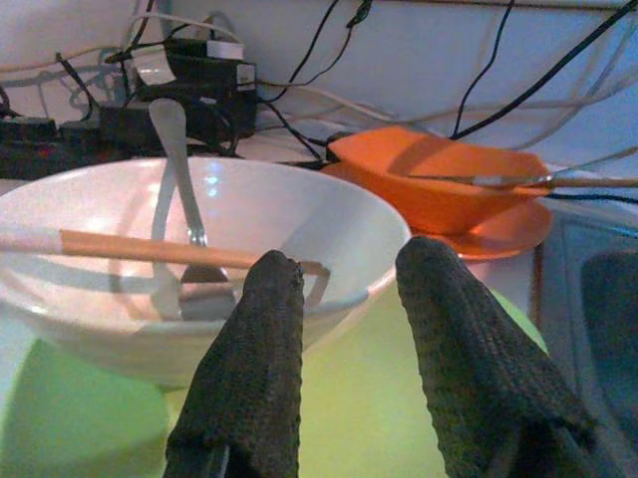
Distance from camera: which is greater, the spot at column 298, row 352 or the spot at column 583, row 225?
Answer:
The spot at column 583, row 225 is the farther one.
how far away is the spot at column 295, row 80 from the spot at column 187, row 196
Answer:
They're about 428 mm apart.
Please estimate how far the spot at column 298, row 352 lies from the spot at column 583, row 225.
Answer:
Somewhere around 421 mm.
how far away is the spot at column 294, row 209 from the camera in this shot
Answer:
Around 221 mm.
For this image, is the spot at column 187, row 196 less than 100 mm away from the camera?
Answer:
Nope.
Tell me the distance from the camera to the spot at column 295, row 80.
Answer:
It's roughly 578 mm from the lens.
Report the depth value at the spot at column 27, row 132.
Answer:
Depth: 397 mm.
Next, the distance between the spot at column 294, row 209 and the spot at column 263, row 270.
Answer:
Straight line: 132 mm.
